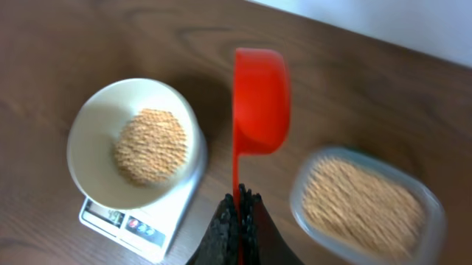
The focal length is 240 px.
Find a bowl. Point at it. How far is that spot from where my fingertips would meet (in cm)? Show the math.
Where the fingertips would meet: pixel (233, 219), depth ≈ 9.5 cm
Bowl: pixel (131, 95), depth ≈ 33.6 cm
Forward = object depth − fingertip depth = 33.6 − 9.5 = 24.1 cm
Right of the fingertips ≈ -14.4 cm
Down from the fingertips ≈ -8.6 cm
Distance = √(forward² + right² + down²) = √(24.1² + (-14.4)² + (-8.6)²) = 29.4 cm
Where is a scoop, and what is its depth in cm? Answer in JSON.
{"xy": [261, 94], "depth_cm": 10.4}
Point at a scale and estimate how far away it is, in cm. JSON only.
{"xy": [141, 228], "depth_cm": 36.0}
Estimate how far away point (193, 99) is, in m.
0.411
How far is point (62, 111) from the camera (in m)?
0.431
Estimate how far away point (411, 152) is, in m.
0.361
